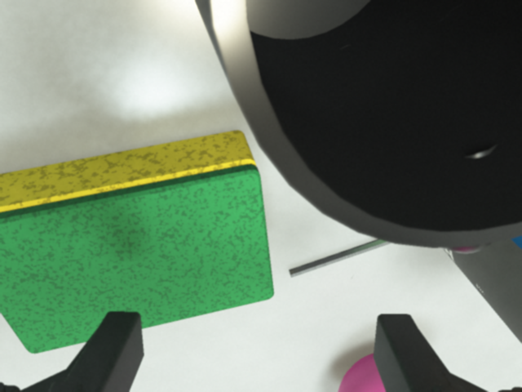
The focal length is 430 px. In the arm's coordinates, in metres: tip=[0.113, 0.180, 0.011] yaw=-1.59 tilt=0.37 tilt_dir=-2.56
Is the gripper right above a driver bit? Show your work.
Driver bit: at (337, 257)
Going straight down, the gripper lands at: (237, 252)
Offset right in the image ~ 0.054 m
Offset up in the image ~ -0.040 m
Image right, in the arm's axes = (cos(yaw), sin(yaw)) = (cos(-1.59), sin(-1.59)) = (-0.019, -1.000)
Image up, in the arm's axes = (-sin(yaw), cos(yaw)) = (1.000, -0.019)
Move = offset right * image right + offset up * image up = 0.054 * (-0.019, -1.000) + (-0.040) * (1.000, -0.019) = (-0.041, -0.053) m
Goal = tip + move = (0.113, 0.180) + (-0.041, -0.053) = (0.072, 0.127) m
Length of the move = sqrt((-0.041)**2 + (-0.053)**2) = 0.067 m
Lined up (within 0.02 m)? 0.067 >= 0.02, so no
